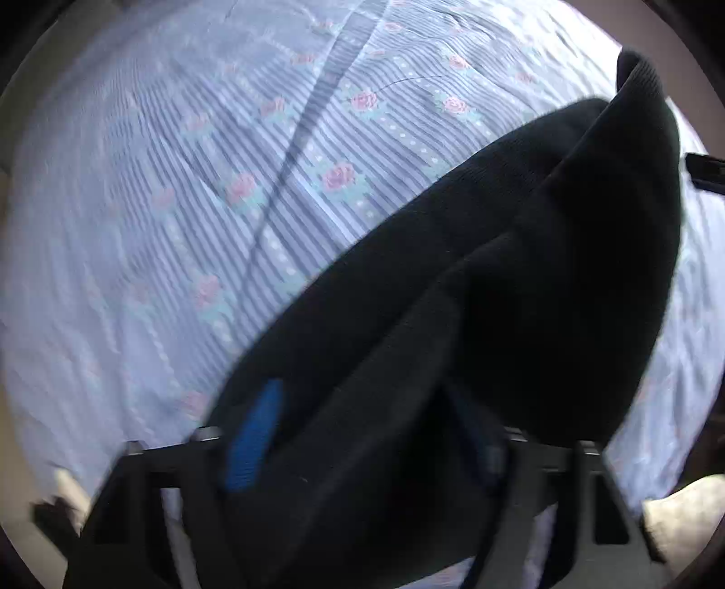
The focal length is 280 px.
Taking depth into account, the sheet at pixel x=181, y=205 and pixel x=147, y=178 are 6.1 centimeters apart.
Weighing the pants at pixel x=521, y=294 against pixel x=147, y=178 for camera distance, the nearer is the pants at pixel x=521, y=294.
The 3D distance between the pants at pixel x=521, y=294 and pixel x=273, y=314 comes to 12.4 centimeters.
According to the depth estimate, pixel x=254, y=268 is 14.3 centimeters from the camera.
